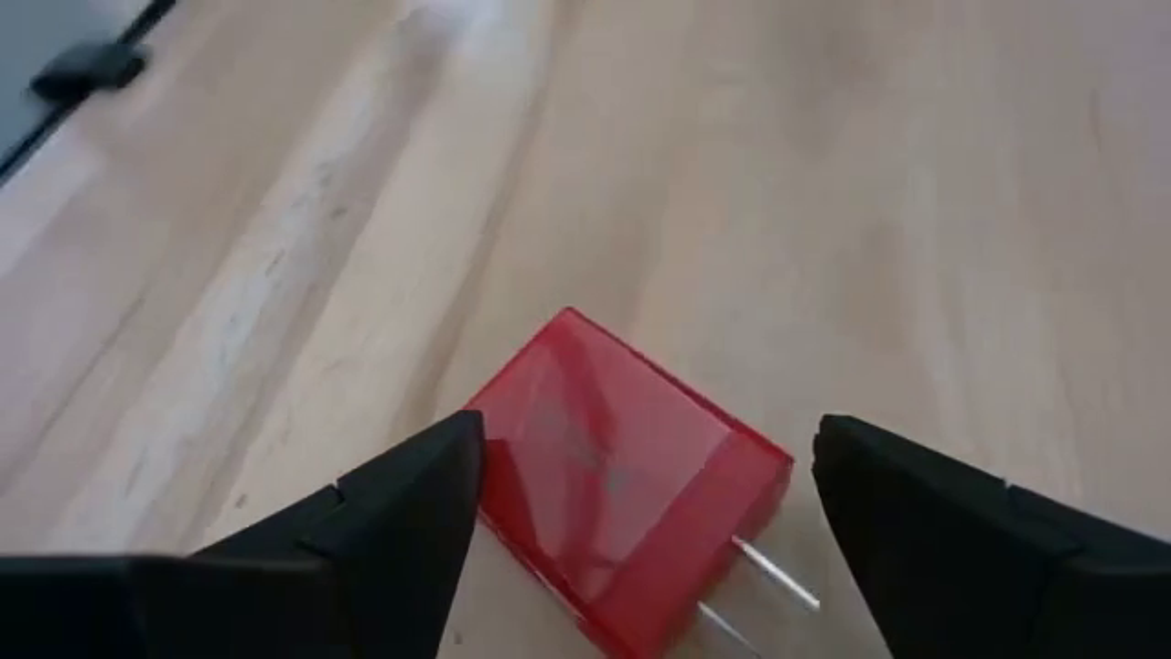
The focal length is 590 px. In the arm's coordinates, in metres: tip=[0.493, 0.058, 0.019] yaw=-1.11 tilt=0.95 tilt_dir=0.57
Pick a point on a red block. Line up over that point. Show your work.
Red block: at (632, 476)
Going straight down, the gripper lands at: (645, 434)
Offset right in the image ~ -0.002 m
Offset up in the image ~ -0.010 m
Image right, in the arm's axes = (cos(yaw), sin(yaw)) = (cos(-1.11), sin(-1.11)) = (0.445, -0.896)
Image up, in the arm's axes = (-sin(yaw), cos(yaw)) = (0.896, 0.445)
Move = offset right * image right + offset up * image up = -0.002 * (0.445, -0.896) + (-0.010) * (0.896, 0.445) = (-0.010, -0.003) m
Goal = tip + move = (0.493, 0.058) + (-0.010, -0.003) = (0.483, 0.055) m
Distance to move = sqrt((-0.010)**2 + (-0.003)**2) = 0.010 m
Already lined up (within 0.02 m)? 0.010 < 0.02, so yes
